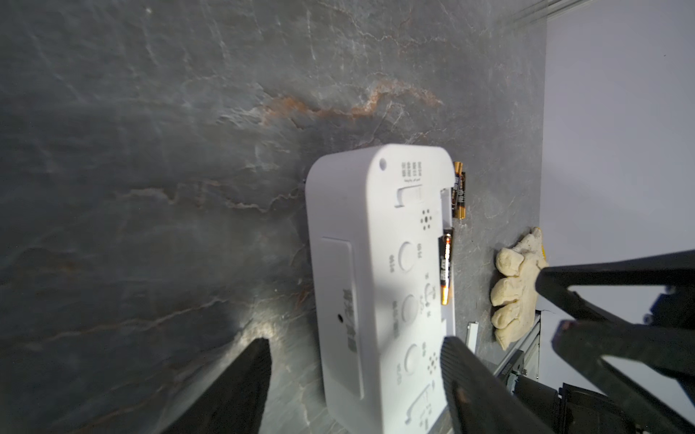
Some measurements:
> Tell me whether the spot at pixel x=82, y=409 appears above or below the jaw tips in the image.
below
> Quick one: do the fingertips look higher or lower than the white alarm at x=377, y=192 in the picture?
lower
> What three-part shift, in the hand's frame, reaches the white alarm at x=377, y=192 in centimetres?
1 centimeter right; 5 centimeters up; 2 centimeters forward
